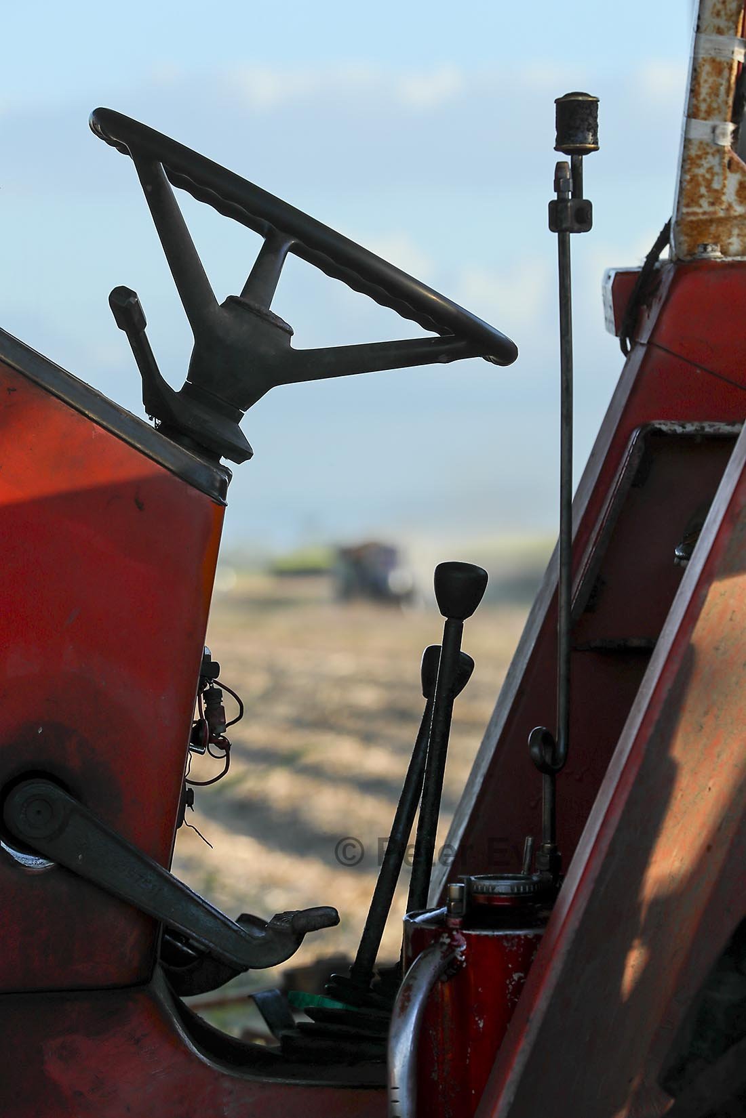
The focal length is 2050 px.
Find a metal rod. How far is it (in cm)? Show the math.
Position in the image: (566, 502)
Endpoints: (555, 837), (577, 161)
Size in the image = √((577 − 555)² + (837 − 161)²) = 676 px
Actual size ≈ 58.3 cm
Distance from the camera = focal length × actual size / size in the image = 2050 × 58.3 / 676 = 176.8 cm
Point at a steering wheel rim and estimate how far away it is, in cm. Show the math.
Position in the image: (301, 236)
Endpoints: (93, 112), (516, 357)
Size in the image = √((516 − 93)² + (357 − 112)²) = 489 px
Actual size ≈ 41.5 cm
Distance from the camera = focal length × actual size / size in the image = 2050 × 41.5 / 489 = 174.0 cm
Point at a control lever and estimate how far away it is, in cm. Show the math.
Position in the image: (454, 610)
Endpoints: (414, 911), (461, 562)
Size in the image = √((461 − 414)² + (911 − 562)²) = 352 px
Actual size ≈ 31.6 cm
Distance from the camera = focal length × actual size / size in the image = 2050 × 31.6 / 352 = 184.0 cm
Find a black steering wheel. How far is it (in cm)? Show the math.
Position in the image: (248, 316)
Endpoints: (91, 125), (506, 364)
Size in the image = √((506 − 91)² + (364 − 125)²) = 479 px
Actual size ≈ 40.3 cm
Distance from the camera = focal length × actual size / size in the image = 2050 × 40.3 / 479 = 172.5 cm
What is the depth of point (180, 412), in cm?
170.6
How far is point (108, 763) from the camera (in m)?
1.635
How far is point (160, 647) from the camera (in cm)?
164.6
